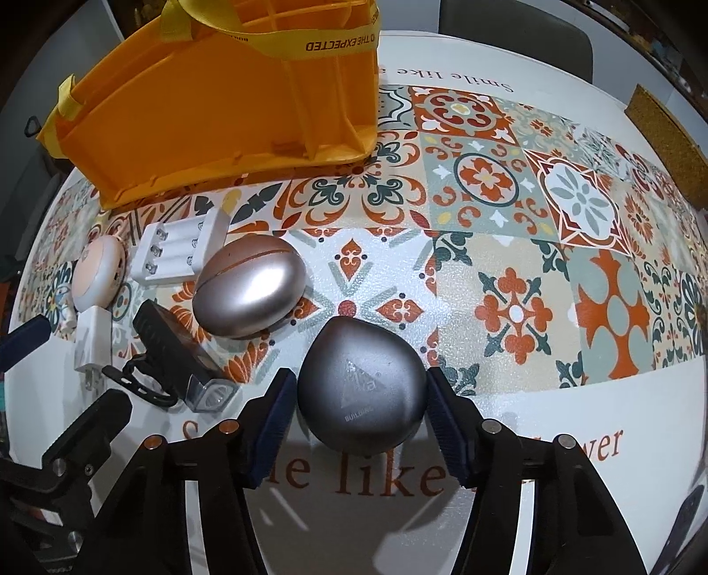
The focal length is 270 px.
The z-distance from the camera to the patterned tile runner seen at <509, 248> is 14.5 cm.
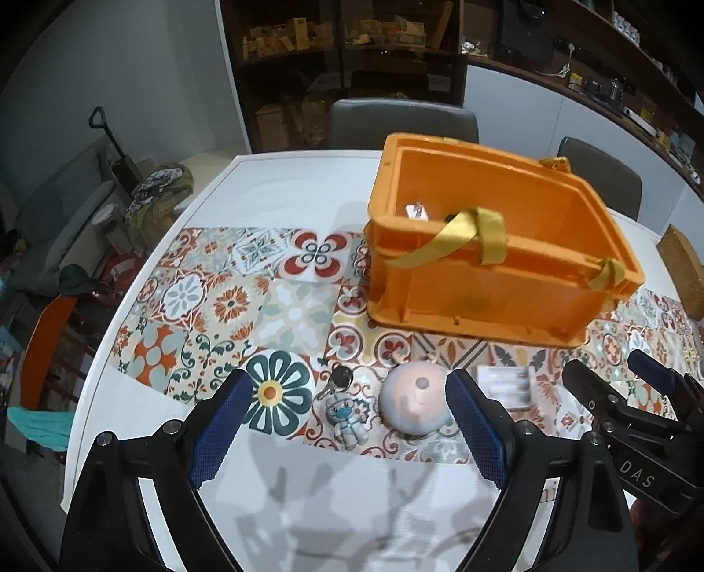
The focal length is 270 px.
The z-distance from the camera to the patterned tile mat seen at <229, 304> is 33.3 cm.
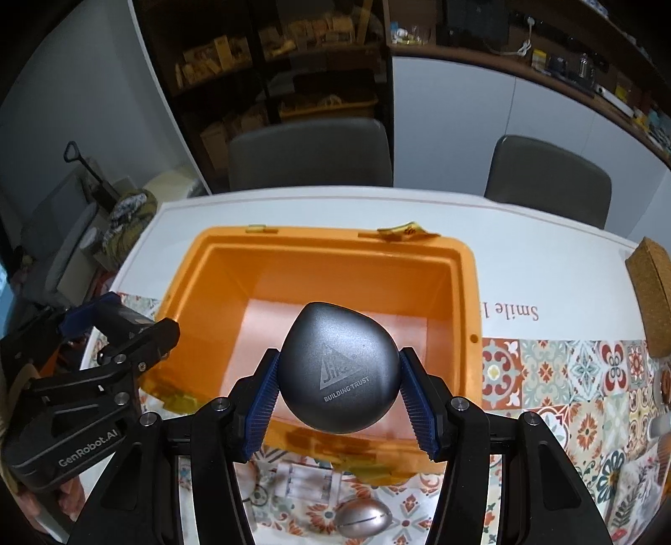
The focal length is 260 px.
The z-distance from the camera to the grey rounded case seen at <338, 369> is 9.8 cm.
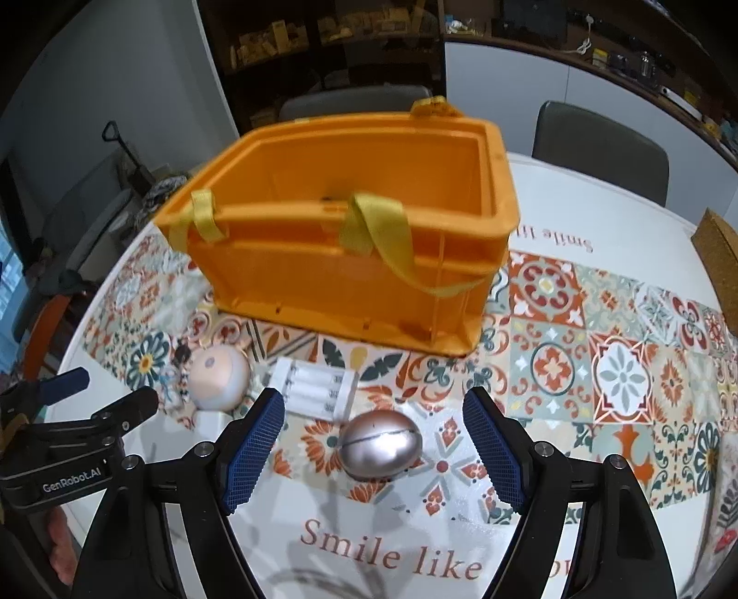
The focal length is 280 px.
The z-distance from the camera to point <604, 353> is 22.3 cm.
